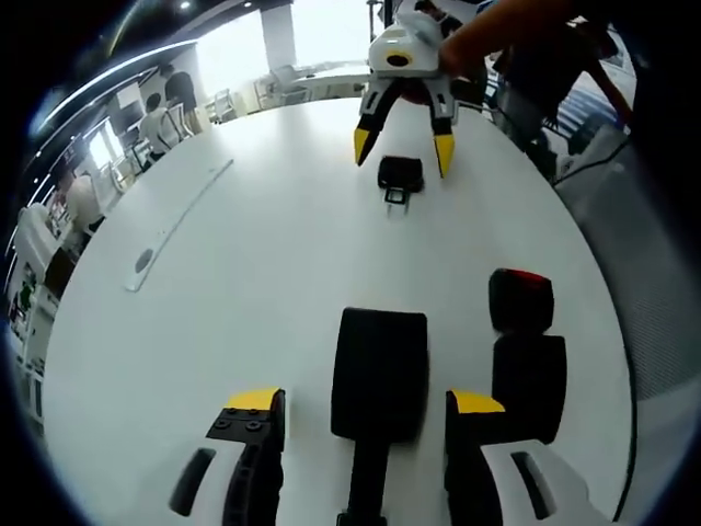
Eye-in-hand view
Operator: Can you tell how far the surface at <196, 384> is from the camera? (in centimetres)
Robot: 13.4 centimetres.
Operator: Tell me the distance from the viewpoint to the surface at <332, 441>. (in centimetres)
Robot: 11.7 centimetres.
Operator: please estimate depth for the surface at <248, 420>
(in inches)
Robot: 2.9 inches.
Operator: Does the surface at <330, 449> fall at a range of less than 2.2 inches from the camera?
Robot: No.
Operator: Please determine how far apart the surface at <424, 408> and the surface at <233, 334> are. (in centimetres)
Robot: 14.7 centimetres.
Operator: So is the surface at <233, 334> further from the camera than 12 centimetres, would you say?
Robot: Yes.
